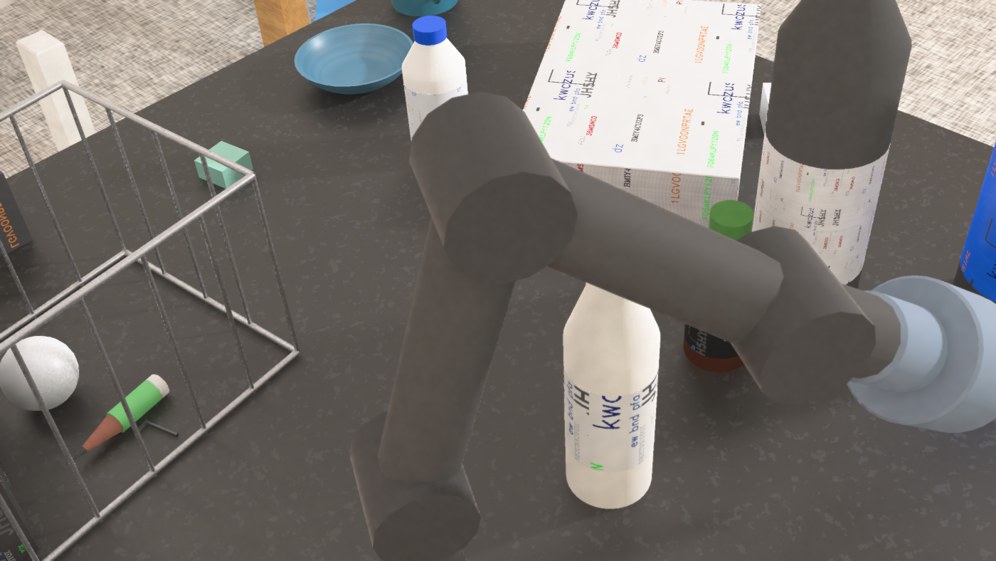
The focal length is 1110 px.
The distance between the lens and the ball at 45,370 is 0.820 m.
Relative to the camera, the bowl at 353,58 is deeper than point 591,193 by 0.735 m.
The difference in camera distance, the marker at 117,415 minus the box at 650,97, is -0.199 m.
